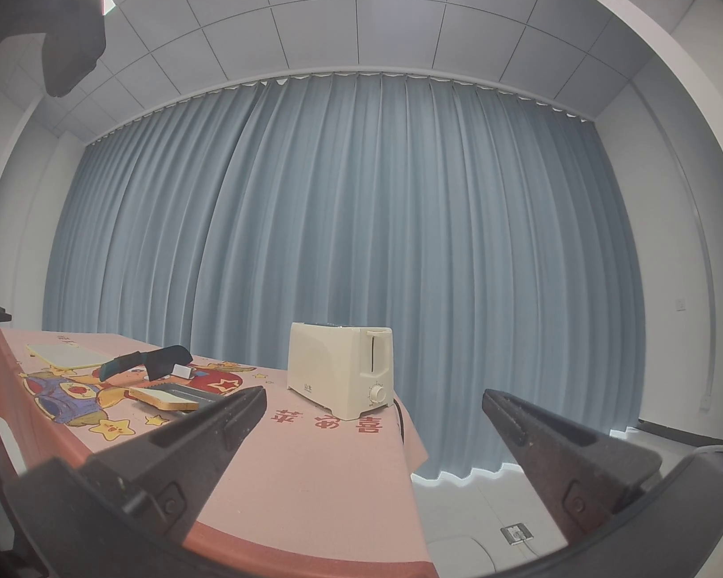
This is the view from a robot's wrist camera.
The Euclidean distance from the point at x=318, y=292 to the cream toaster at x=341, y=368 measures 0.85 meters.
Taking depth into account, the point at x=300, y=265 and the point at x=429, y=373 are 0.90 meters apart.
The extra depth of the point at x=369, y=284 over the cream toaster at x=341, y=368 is 0.81 meters.
